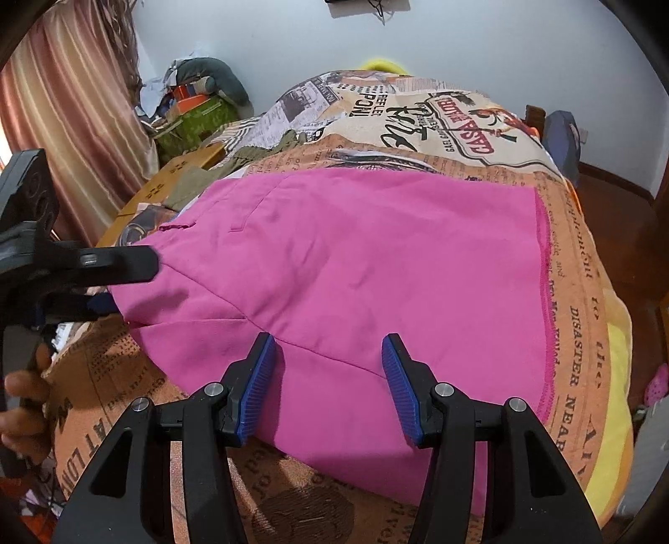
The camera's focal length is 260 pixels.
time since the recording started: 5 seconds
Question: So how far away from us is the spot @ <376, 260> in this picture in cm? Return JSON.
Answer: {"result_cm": 16.0}

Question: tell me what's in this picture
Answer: a black gripper with blue pads is held over a pink piece of fabric lying on a bed with a newspaper-style print cover.

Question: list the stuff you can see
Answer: pink cloth, printed bedspread, black gripper with blue pads, striped curtain, a hand

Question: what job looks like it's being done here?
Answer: it looks like a piece of cloth is being handled or folded on a bed.

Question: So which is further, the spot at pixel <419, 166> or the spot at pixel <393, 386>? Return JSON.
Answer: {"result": "spot at pixel <419, 166>"}

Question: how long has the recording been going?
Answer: it's been going for 5 seconds.

